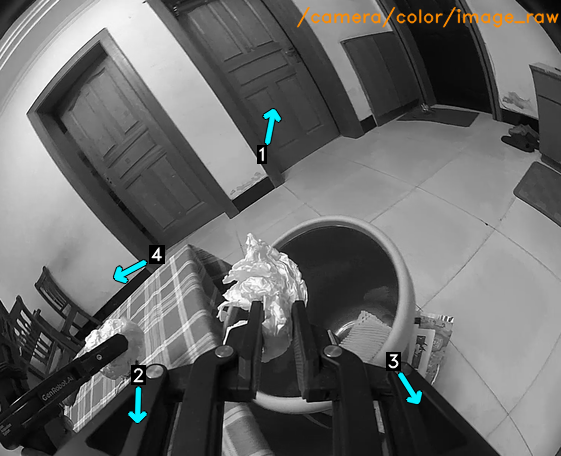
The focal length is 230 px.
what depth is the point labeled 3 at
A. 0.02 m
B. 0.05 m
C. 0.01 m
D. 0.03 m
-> B.
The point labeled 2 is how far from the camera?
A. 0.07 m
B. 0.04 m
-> B.
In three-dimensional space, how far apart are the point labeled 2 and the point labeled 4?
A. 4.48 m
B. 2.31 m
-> B.
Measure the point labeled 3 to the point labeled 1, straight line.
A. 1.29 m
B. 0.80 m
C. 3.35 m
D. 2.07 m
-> D.
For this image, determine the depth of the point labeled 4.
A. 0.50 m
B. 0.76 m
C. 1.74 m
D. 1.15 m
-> C.
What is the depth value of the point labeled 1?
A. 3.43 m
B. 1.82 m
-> B.
